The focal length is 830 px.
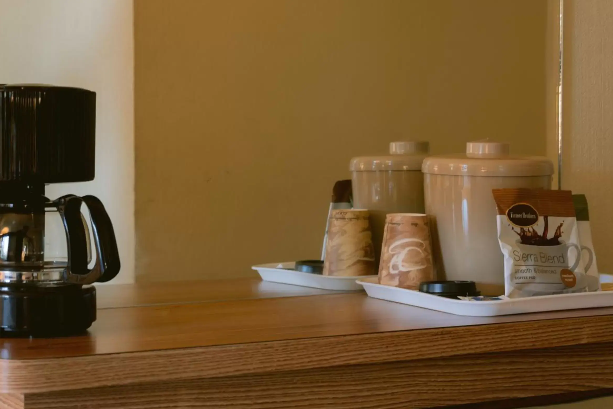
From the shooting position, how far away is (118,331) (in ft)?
3.08

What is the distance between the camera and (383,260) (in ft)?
4.07

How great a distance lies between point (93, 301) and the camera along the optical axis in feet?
3.10

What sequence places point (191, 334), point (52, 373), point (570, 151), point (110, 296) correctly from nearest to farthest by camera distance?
point (52, 373)
point (191, 334)
point (110, 296)
point (570, 151)

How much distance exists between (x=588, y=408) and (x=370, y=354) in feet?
2.85

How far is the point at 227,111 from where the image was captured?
125cm

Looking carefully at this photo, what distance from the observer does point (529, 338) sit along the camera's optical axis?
3.40ft

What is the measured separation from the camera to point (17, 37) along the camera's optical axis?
3.62 feet

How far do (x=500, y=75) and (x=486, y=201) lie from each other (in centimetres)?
36

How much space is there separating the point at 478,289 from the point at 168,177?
1.56 ft

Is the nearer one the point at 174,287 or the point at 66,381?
the point at 66,381

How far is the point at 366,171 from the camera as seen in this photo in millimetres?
1338

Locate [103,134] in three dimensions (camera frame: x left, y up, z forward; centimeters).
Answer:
(29, 10, 117)

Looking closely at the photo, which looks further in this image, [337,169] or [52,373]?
[337,169]

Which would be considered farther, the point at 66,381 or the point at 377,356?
the point at 377,356

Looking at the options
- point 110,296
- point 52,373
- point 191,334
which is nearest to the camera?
point 52,373

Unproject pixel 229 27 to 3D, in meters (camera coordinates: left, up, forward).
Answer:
(0.12, 0.27, 1.25)

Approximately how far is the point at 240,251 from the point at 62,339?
433 millimetres

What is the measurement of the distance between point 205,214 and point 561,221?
51 centimetres

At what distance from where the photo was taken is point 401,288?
46.7 inches

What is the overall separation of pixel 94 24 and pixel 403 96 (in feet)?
1.68

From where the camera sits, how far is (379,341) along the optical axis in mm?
939

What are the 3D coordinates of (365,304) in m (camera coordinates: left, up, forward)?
(-0.08, -0.14, 1.17)
